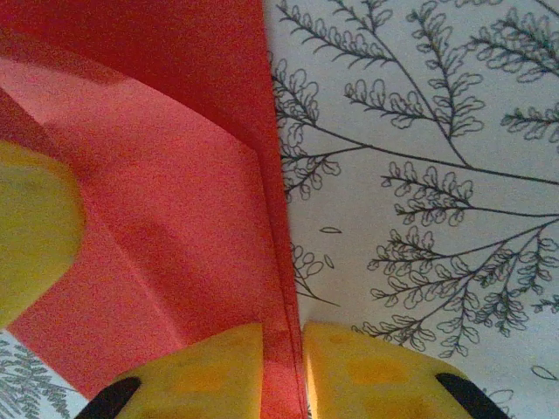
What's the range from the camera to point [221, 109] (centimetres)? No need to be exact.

8 centimeters

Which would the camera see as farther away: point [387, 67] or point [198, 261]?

point [198, 261]

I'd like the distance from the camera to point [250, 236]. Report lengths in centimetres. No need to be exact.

8 centimeters

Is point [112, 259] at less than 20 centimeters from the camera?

yes

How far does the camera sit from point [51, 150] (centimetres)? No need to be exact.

9 centimeters

